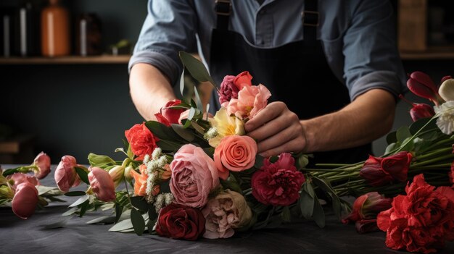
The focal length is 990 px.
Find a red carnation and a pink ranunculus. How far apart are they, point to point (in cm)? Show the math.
Red carnation: pixel (278, 181), depth ≈ 152.5 cm
Pink ranunculus: pixel (192, 176), depth ≈ 149.4 cm
Gap in the image plane ≈ 13.2 cm
Depth gap = 152.5 - 149.4 = 3.1 cm
Total distance = √(gap in the image plane² + depth gap²) = √(13.2² + 3.1²) = 13.6 cm
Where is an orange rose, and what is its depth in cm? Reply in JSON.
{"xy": [235, 154], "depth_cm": 150.6}
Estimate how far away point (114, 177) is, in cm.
156.4
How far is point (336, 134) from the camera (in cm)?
195.7
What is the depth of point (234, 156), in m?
1.505
